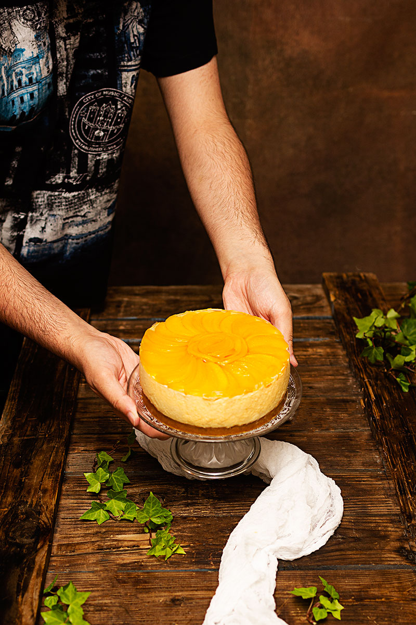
**If I'm looking through this camera, how far away is the ivy sprig at <128, 506>? Measure in m. Digits only.**
1.20

**At what distance from the camera does the yellow glaze appear? Measure in m. Digits only.**
1.20

**Checking: how far is the spot at <105, 427> from my camera right now? Measure in m. Digits only.**
1.35

**how far away is the spot at <155, 358> from the camera in this shot
Measure in m. Digits only.**
1.21

**From the camera, how far is the spot at <323, 498>? Measure in m. Digits only.**
1.21

**how far is it the ivy sprig at <128, 506> to the spot at <105, 427>
Measure in m. Digits only.**
0.18

**So how far away from us is the spot at <230, 355> in this picture? Measure in m. Digits only.**
1.20

**How far is the spot at <155, 358> to the yellow glaze at <213, 353>? Measure in m. Digits only.**
0.08

